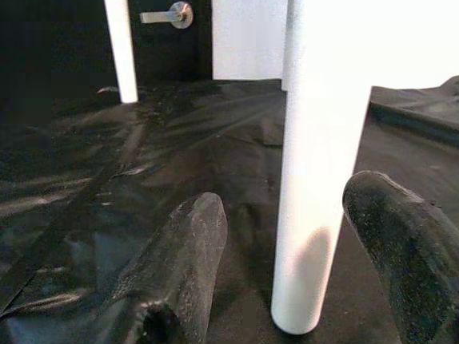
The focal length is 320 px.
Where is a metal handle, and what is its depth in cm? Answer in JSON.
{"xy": [180, 14], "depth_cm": 80.0}
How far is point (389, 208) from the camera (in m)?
0.078
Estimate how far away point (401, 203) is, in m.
0.077
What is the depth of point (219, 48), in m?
0.779
